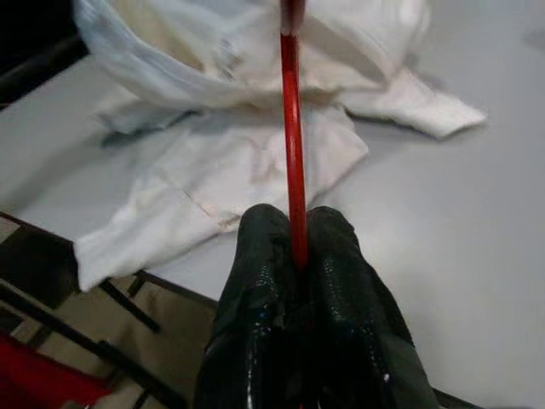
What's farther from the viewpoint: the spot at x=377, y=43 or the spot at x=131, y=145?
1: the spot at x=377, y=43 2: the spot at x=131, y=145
2: the spot at x=131, y=145
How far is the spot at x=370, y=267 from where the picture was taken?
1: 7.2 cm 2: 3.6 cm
1: 7.2 cm
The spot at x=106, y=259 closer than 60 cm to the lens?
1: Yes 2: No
1: Yes
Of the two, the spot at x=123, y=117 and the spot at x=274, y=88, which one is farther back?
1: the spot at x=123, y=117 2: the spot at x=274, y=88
1: the spot at x=123, y=117
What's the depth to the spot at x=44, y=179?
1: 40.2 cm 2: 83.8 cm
1: 40.2 cm
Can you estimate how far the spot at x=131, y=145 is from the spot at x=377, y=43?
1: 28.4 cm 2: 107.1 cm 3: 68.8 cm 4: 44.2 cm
1: 28.4 cm
